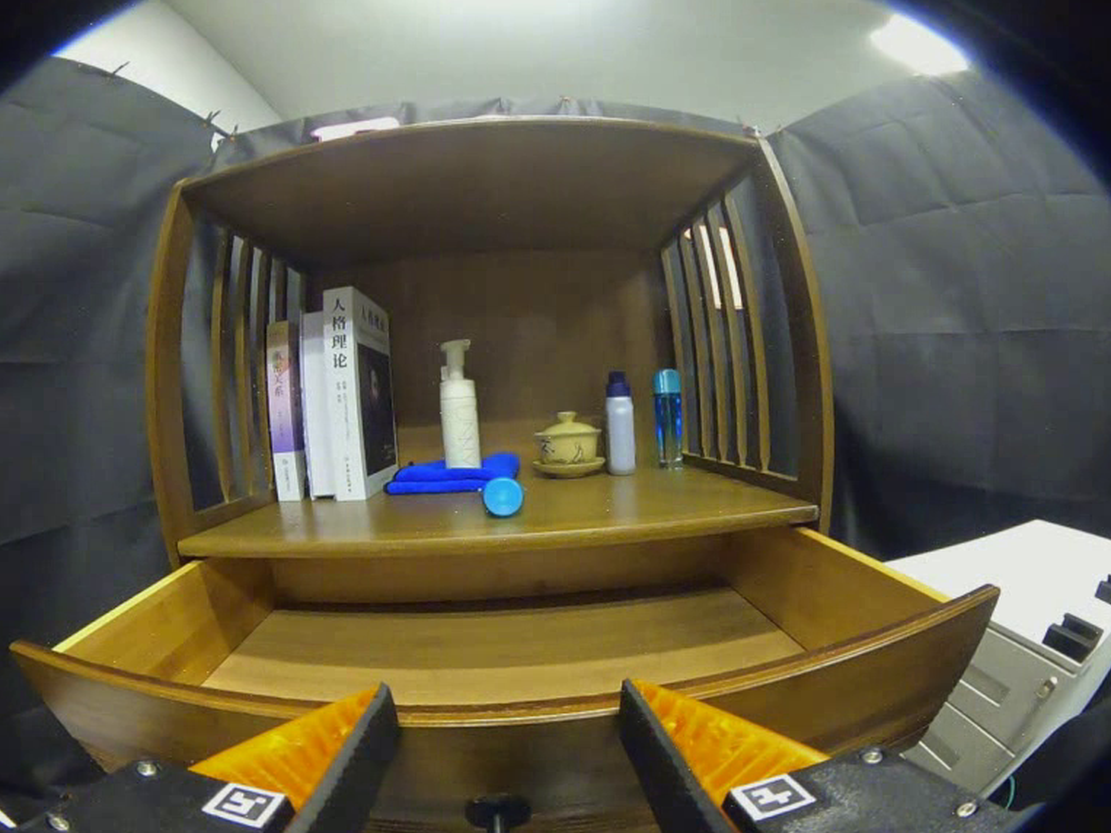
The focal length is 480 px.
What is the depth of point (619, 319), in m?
0.631
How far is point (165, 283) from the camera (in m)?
0.291
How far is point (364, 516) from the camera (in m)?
0.419
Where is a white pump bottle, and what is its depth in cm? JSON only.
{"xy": [457, 386], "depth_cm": 54.9}
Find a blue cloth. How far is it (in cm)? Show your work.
Position in the image: (424, 478)
Endpoints: (386, 486), (518, 467)
Size in the image = √((518 - 386)² + (486 - 467)²) = 133 px
Physical size ≈ 15.4 cm
Distance = focal length × physical size / size in the image = 480 × 15.4 / 133 = 55.6 cm
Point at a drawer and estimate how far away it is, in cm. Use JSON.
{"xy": [787, 631], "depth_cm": 31.7}
